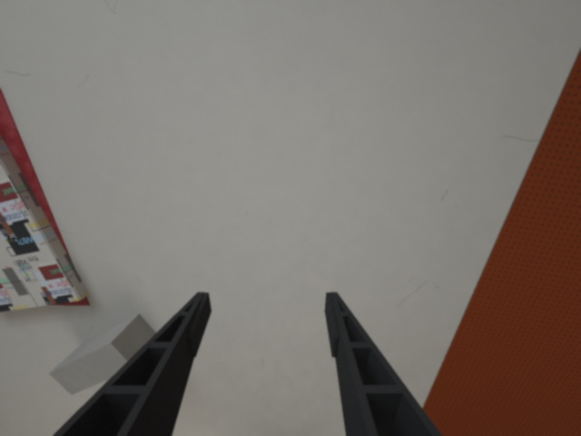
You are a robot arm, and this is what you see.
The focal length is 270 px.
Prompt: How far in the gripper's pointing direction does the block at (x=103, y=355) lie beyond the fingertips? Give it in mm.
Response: The approach depth from the fingertips to the block at (x=103, y=355) is about 72 millimetres.

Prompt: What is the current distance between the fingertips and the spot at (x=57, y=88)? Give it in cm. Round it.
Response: The distance separating the spot at (x=57, y=88) from the fingertips is 23 centimetres.

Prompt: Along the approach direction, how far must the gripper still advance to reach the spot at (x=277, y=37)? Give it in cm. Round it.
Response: The spot at (x=277, y=37) lies ahead of the gripper tips, along the gripper axis, by 11 centimetres.

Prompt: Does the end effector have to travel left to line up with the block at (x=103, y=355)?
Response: yes

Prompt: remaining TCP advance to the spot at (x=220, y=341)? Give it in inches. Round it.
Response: The approach depth from the fingertips to the spot at (x=220, y=341) is about 4 inches.

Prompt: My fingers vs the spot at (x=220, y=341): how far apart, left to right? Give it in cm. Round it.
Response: Taken left-right from the claw, the spot at (x=220, y=341) is located 6 centimetres left.

